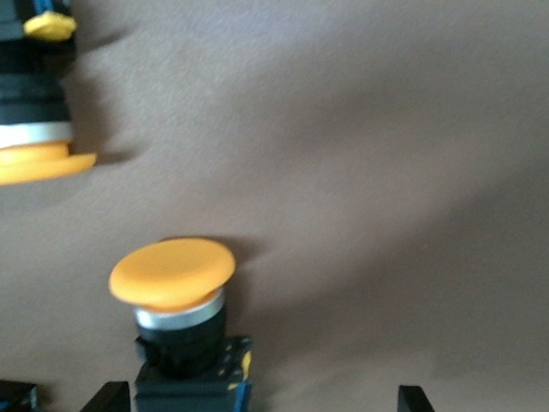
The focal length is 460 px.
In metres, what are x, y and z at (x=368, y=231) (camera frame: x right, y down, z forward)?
(0.033, 0.009, 0.159)

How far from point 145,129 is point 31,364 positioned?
0.111 metres

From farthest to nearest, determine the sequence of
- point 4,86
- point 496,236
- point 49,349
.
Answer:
point 49,349
point 496,236
point 4,86

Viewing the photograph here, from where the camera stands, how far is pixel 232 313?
0.172 m

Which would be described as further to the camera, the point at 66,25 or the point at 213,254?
the point at 213,254

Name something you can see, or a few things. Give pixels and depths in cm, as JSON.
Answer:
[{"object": "yellow button", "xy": [180, 344], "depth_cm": 14.5}]

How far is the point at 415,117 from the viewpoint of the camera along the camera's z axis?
0.148 meters

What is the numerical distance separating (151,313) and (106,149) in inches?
2.34

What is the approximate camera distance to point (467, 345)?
166mm

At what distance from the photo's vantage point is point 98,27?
0.151m

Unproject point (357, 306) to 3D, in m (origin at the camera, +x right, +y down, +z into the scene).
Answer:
(0.031, 0.038, 0.166)

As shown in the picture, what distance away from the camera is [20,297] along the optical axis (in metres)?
0.180

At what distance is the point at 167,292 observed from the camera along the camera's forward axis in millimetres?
140

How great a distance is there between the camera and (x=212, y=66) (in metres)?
0.150

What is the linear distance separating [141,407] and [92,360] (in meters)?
0.049

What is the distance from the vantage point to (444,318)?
0.164 metres

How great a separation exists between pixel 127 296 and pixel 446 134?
0.377 ft

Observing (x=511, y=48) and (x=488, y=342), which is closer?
(x=511, y=48)
